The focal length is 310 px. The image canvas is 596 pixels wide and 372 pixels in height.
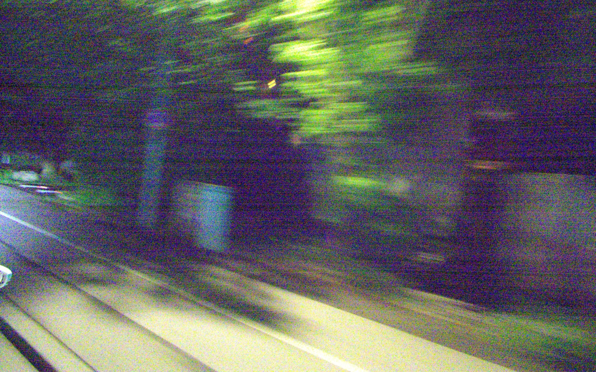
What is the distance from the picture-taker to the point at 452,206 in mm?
13319

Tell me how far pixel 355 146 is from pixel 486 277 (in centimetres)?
430

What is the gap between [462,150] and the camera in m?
13.2

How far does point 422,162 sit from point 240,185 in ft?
29.1

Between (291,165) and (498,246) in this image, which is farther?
(291,165)

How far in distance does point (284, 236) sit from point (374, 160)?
11.8ft

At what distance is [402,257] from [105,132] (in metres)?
7.04

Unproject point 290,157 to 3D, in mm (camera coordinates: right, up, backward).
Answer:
(-398, 1536, -13426)

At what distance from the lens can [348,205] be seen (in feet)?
17.7

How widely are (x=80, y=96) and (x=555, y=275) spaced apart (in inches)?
354

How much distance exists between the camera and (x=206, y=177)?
323 inches

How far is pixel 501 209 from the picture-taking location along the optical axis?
21.8ft

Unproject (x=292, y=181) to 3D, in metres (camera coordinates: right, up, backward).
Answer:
(-0.29, 0.56, -13.87)

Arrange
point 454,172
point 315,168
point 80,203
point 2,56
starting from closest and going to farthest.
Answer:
point 2,56, point 80,203, point 454,172, point 315,168

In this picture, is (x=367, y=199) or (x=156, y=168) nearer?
(x=367, y=199)

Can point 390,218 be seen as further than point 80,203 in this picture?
No

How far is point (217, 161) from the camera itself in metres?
10.0

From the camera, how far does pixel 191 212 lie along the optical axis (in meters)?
5.50

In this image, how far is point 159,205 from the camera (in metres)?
7.42

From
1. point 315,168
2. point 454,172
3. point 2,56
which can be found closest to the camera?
point 2,56

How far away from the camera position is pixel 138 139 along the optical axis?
6.94 metres

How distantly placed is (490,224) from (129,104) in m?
7.52

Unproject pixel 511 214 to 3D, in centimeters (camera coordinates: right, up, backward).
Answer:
(397, -37, -574)
